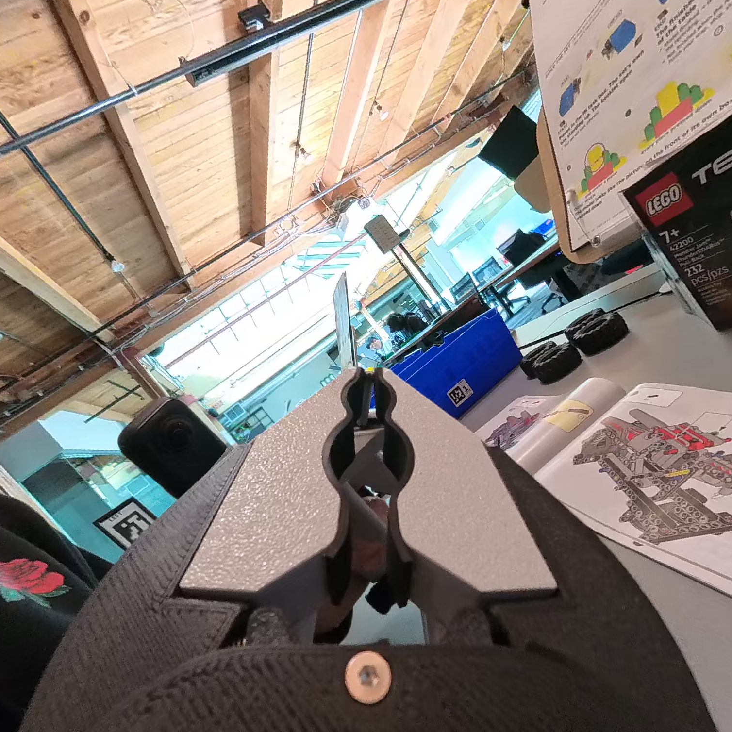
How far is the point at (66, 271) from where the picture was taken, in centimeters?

392.9 cm.

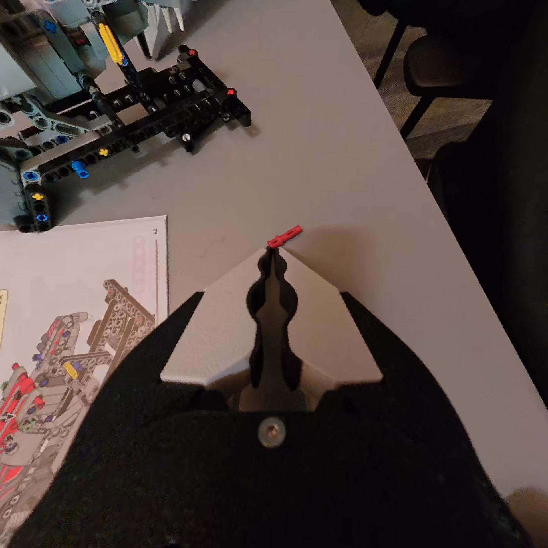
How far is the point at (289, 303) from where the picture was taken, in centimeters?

10.3 cm.

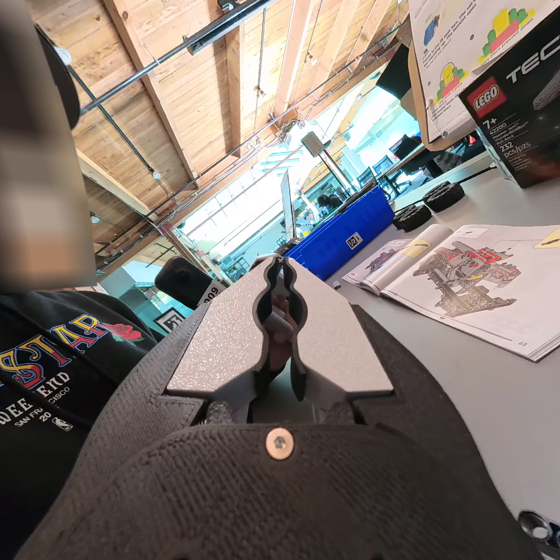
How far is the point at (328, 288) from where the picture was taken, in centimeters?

10.4 cm.

